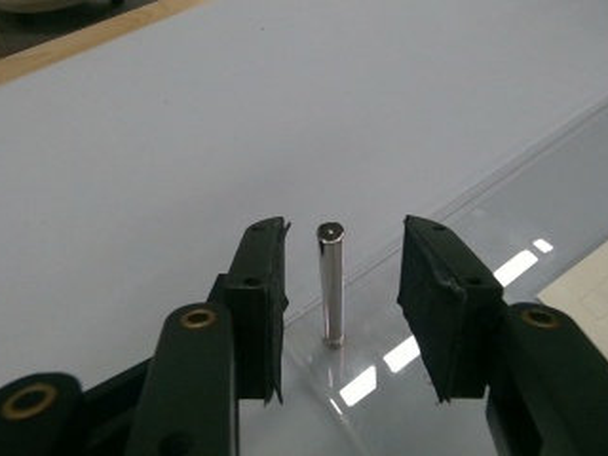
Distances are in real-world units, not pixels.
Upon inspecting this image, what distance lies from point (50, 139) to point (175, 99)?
7.1cm

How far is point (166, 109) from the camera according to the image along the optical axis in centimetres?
22.9

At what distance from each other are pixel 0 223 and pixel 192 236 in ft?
0.314

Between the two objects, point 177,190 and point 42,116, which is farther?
point 42,116

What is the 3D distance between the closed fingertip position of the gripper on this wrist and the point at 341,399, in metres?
0.055

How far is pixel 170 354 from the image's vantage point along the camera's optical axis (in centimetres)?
6.2

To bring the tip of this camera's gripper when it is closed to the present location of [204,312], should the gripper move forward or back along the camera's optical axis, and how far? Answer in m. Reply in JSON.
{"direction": "back", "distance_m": 0.042}

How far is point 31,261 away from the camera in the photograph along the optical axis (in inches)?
7.08

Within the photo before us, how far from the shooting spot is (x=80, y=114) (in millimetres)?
232

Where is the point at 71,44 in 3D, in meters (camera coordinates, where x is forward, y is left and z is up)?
(0.311, 0.177, 0.140)

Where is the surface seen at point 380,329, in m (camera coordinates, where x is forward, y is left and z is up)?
(0.150, -0.028, -0.037)

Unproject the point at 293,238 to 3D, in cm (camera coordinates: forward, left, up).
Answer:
(17.6, 0.5, -0.4)

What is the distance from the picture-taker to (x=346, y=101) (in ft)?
0.726

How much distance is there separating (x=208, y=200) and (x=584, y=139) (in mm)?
180

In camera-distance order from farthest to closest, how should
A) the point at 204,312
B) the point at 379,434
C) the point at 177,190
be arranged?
the point at 177,190, the point at 379,434, the point at 204,312

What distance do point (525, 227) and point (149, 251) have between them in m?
0.159

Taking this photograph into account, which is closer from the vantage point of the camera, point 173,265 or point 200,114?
point 173,265

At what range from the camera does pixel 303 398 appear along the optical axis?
0.455 ft

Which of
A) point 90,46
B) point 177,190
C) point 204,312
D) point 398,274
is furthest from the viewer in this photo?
point 90,46

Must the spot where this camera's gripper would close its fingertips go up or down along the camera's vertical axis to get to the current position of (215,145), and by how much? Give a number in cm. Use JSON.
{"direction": "up", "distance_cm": 5.0}

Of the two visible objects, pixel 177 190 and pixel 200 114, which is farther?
pixel 200 114

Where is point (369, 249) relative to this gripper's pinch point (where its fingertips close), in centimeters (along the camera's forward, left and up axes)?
(5.7, -1.8, -0.1)

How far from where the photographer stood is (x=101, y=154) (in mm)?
213

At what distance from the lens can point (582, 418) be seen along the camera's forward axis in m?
0.050

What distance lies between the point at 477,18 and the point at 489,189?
138 millimetres

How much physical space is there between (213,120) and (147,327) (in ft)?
0.378

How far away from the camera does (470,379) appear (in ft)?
0.248
